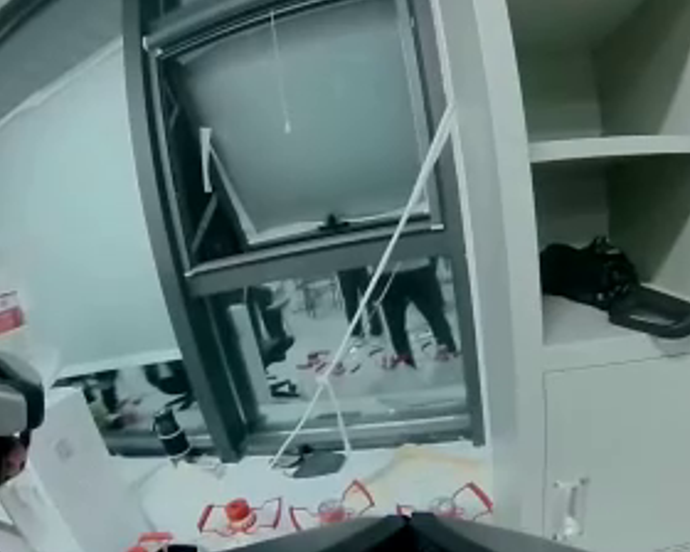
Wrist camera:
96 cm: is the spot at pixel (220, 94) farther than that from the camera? yes
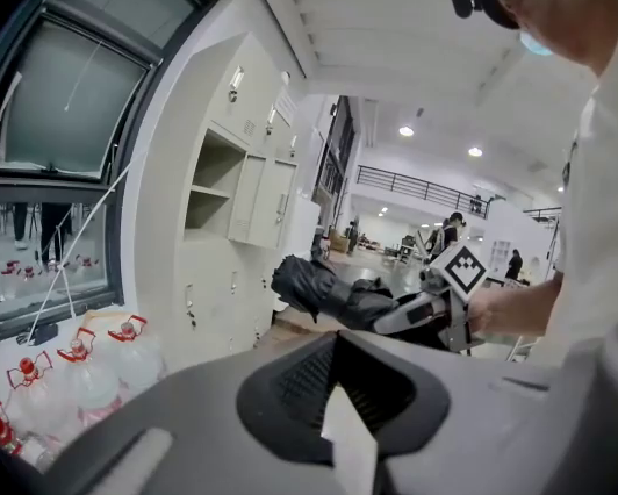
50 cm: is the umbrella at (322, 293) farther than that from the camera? no
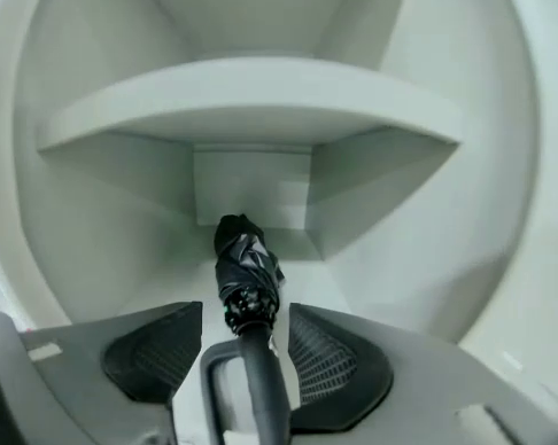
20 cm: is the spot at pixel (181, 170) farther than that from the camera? yes
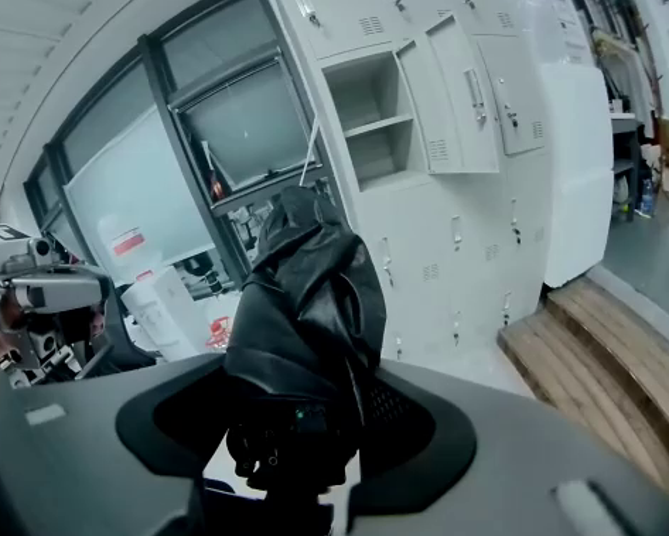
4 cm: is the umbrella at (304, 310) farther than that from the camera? yes
